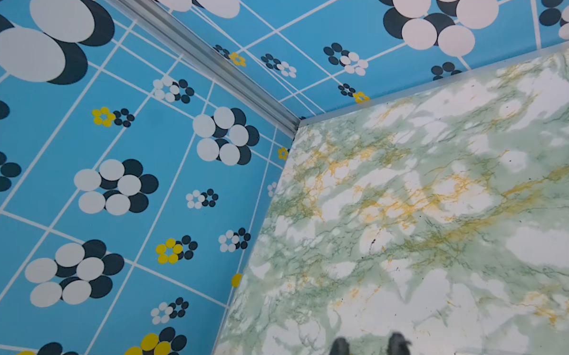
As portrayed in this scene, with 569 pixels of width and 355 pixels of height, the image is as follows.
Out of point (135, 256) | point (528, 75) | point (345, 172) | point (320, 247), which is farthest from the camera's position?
point (135, 256)

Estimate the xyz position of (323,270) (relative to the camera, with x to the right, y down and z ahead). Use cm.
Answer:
(6.5, 13.7, 50.0)

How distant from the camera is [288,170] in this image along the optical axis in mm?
734

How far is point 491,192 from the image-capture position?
13.22 inches

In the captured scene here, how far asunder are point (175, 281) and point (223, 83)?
395 millimetres

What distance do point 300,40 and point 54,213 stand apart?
18.50 inches

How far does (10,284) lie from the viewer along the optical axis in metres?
0.552

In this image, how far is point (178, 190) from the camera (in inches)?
27.26

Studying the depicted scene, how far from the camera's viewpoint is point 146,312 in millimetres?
647

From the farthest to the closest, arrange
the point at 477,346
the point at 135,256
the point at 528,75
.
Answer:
1. the point at 135,256
2. the point at 528,75
3. the point at 477,346

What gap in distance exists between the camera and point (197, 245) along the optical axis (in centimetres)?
70.4

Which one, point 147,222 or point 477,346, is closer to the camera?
point 477,346

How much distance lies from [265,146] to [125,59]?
31.7 cm

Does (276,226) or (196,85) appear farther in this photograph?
(196,85)

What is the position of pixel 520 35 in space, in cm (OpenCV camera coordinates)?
(32.3, -18.4, 37.9)

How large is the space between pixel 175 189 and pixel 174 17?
30.6 cm

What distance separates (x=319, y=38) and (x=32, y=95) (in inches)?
17.71

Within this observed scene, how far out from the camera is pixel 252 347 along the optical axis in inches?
21.71

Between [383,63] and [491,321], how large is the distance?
1.337 ft

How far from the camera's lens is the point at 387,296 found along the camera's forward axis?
0.389 meters

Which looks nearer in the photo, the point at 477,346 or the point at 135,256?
the point at 477,346

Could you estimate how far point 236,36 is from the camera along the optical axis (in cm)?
63.5

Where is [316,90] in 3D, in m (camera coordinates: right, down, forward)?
(0.073, -0.171, 0.667)
